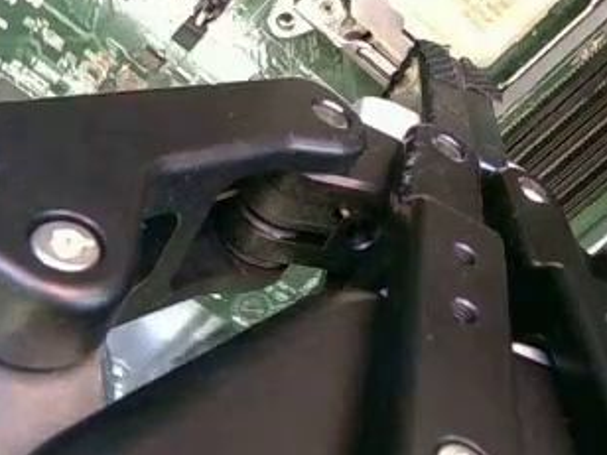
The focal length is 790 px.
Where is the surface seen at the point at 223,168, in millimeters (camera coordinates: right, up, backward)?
(-9, 7, -96)

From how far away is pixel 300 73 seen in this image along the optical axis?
0.744ft

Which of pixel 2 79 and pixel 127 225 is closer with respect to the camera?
pixel 127 225

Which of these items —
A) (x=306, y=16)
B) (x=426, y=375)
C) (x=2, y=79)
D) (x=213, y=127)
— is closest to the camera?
(x=426, y=375)

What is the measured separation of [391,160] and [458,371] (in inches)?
2.10

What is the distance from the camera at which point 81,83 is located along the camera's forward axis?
0.763 ft

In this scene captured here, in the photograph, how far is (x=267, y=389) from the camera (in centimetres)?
7.2

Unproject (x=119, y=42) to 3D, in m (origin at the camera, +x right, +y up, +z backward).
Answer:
(-0.052, 0.053, -0.225)

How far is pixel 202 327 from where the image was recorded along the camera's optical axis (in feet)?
0.99

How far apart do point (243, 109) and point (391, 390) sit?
0.05 m

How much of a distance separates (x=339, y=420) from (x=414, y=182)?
0.04 meters

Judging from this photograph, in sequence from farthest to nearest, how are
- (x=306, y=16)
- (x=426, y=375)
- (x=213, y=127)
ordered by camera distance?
(x=306, y=16)
(x=213, y=127)
(x=426, y=375)

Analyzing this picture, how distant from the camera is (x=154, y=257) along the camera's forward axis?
3.82 inches

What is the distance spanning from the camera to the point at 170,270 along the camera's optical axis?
0.330 ft

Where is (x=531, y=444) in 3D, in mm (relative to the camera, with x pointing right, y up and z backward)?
(23, -22, -79)

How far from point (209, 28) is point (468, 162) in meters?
0.12

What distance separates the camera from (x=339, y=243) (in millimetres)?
114

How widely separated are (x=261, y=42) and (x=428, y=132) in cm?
11.0

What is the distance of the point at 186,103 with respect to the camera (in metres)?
0.10

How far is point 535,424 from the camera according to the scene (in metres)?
0.08

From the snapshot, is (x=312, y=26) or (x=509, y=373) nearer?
(x=509, y=373)

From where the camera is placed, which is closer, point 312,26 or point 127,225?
point 127,225

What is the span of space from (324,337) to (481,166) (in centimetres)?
5.9
